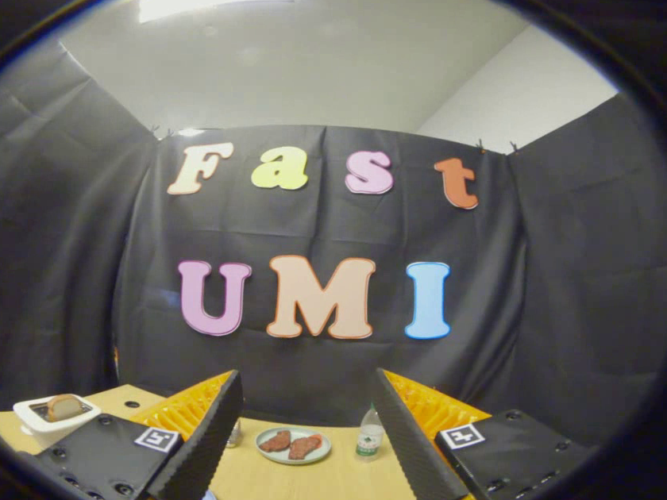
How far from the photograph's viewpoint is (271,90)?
1.779 m

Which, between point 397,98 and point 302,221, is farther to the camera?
point 397,98

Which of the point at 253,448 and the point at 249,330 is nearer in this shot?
the point at 253,448

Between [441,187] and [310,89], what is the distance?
1.653m

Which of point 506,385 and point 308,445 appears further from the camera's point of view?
point 506,385

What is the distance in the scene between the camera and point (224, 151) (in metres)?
1.051

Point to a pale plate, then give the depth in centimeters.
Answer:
(292, 446), 48.4 centimeters

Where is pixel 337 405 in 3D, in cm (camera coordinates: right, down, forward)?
(2.2, 59.4, 72.4)

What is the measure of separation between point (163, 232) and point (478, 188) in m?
1.329

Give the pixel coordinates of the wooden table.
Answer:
(347, 494)

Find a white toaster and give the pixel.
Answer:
[55, 419]

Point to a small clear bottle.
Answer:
(368,436)

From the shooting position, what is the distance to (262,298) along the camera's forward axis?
839mm

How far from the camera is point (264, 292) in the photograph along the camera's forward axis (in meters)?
0.844

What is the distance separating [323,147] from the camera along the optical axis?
102.0 cm

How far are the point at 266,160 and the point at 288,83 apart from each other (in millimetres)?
1367

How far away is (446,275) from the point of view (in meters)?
0.837

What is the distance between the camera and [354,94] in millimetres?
1876

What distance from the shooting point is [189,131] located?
1140 millimetres

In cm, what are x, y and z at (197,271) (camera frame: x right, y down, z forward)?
(-50.5, 8.5, 87.3)

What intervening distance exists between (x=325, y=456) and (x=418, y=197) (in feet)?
3.322
